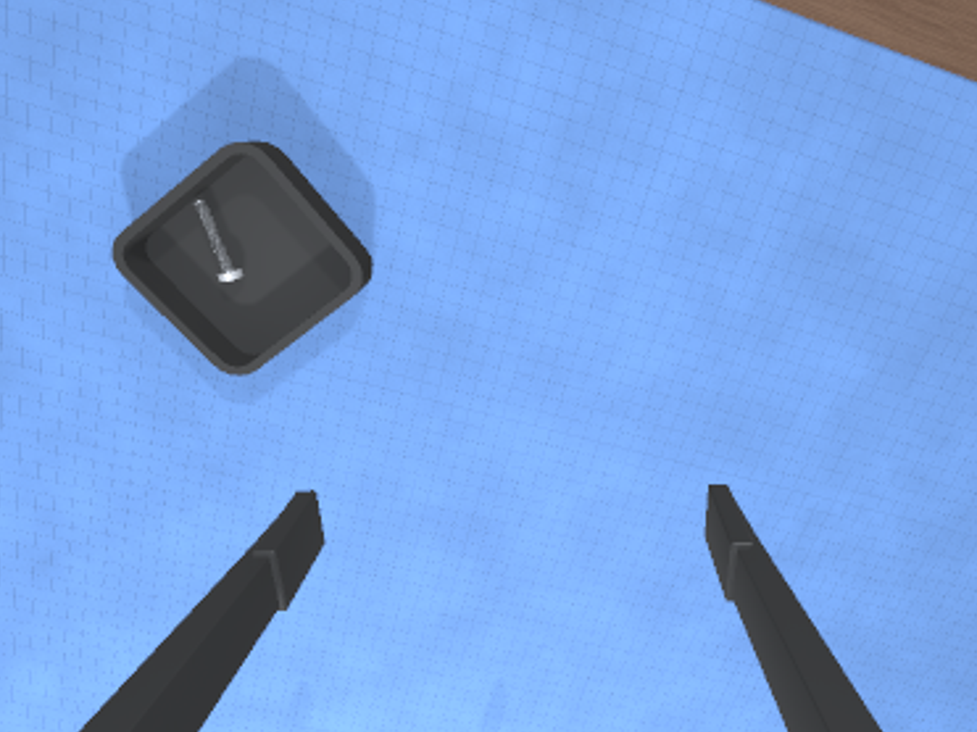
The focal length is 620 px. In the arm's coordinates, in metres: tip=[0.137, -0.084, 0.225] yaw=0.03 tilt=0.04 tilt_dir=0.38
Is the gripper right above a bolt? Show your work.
Bolt: at (217, 246)
Going straight down, the gripper lands at: (529, 317)
Gap right in the picture: about -0.159 m
Gap up in the picture: about 0.046 m
Picture right, in the arm's axes = (cos(yaw), sin(yaw)) = (cos(0.03), sin(0.03)) = (1.000, 0.030)
Picture up, in the arm's axes = (-sin(yaw), cos(yaw)) = (-0.030, 1.000)
Move = gap right * picture right + gap up * picture up = -0.159 * (1.000, 0.030) + 0.046 * (-0.030, 1.000) = (-0.160, 0.041) m
Goal = tip + move = (0.137, -0.084) + (-0.160, 0.041) = (-0.023, -0.043) m
Distance to move = sqrt((-0.160)^2 + 0.041^2) = 0.165 m
Lined up (within 0.02 m)? 0.165 >= 0.02, so no
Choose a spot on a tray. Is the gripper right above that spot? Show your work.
Tray: at (254, 246)
Going straight down, the gripper lands at: (529, 317)
Gap right in the picture: about -0.144 m
Gap up in the picture: about 0.044 m
Picture right, in the arm's axes = (cos(yaw), sin(yaw)) = (cos(0.03), sin(0.03)) = (1.000, 0.030)
Picture up, in the arm's axes = (-sin(yaw), cos(yaw)) = (-0.030, 1.000)
Move = gap right * picture right + gap up * picture up = -0.144 * (1.000, 0.030) + 0.044 * (-0.030, 1.000) = (-0.145, 0.040) m
Goal = tip + move = (0.137, -0.084) + (-0.145, 0.040) = (-0.008, -0.044) m
Distance to move = sqrt((-0.145)^2 + 0.040^2) = 0.150 m
Lined up (within 0.02 m)? 0.150 >= 0.02, so no
